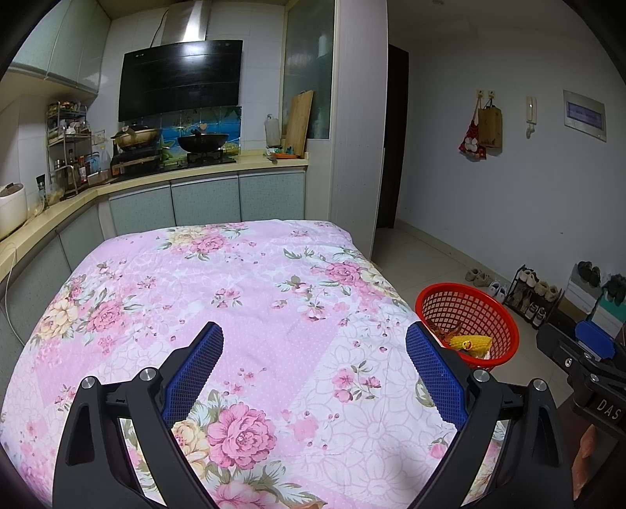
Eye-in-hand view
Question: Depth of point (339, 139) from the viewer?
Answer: 102cm

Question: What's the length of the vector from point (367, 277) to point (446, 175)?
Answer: 203cm

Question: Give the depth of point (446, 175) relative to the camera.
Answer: 188cm

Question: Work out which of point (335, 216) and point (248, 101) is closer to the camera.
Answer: Point (335, 216)

